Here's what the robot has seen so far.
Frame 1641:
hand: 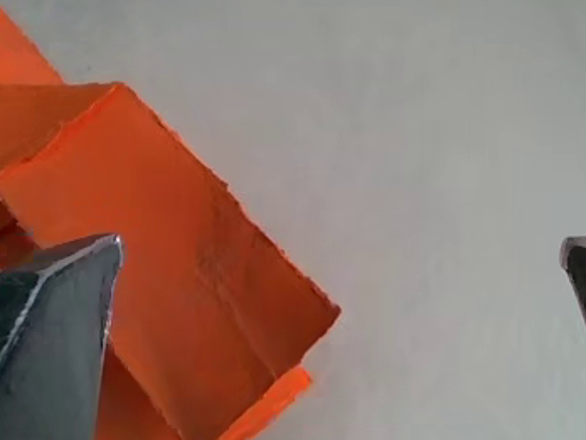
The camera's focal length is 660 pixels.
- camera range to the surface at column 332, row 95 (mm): 189
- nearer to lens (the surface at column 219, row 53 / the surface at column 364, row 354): surface at column 364, row 354
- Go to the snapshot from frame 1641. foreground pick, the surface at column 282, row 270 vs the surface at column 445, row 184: surface at column 282, row 270
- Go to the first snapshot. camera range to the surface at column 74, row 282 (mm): 88
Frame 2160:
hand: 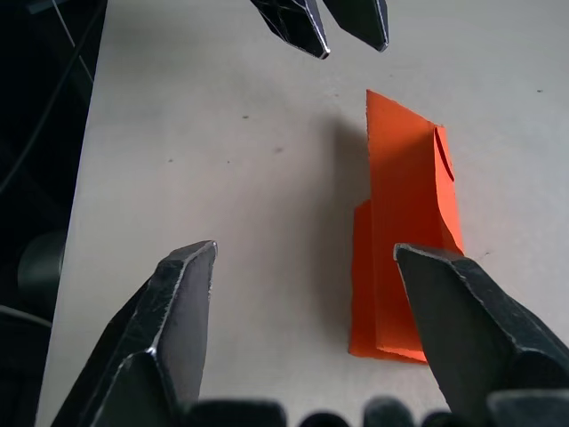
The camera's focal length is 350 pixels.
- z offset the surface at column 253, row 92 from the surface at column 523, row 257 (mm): 69
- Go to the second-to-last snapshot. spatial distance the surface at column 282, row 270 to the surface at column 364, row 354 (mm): 45
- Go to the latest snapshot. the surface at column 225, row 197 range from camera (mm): 191
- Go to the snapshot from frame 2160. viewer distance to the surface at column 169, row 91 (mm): 238
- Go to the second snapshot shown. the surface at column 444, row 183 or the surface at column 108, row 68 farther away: surface at column 108, row 68
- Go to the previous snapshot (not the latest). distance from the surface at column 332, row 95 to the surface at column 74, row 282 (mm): 117
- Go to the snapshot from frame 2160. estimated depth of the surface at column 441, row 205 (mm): 161
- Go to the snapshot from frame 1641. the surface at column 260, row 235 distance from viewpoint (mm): 124
